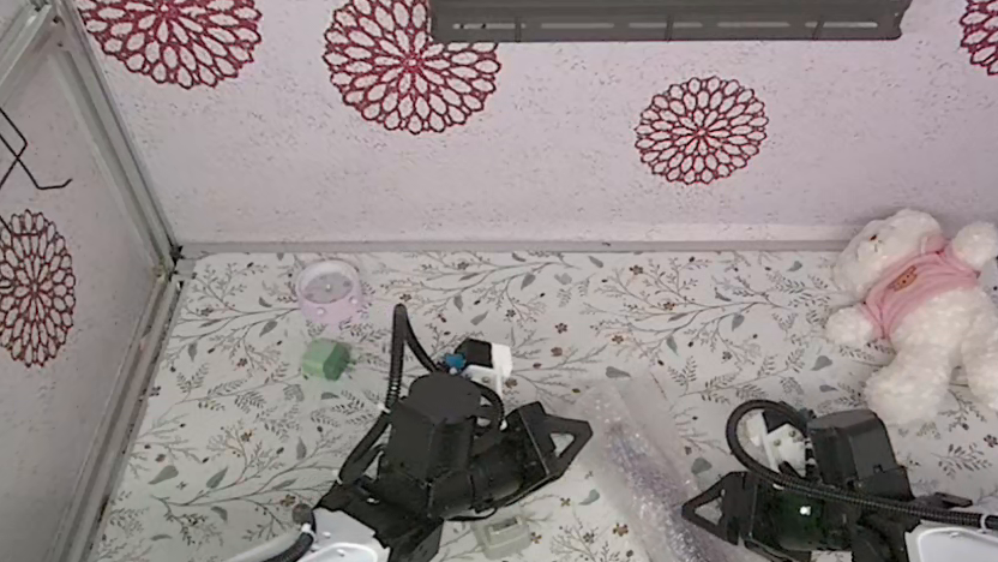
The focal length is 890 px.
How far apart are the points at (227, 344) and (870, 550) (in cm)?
80.8
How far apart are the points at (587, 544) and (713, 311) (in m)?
0.377
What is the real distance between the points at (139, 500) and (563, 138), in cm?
66.3
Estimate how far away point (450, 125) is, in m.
1.134
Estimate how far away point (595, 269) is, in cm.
122.3
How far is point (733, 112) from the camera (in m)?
1.126
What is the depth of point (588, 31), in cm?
90.7
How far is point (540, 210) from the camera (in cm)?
124.1
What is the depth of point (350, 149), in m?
1.153
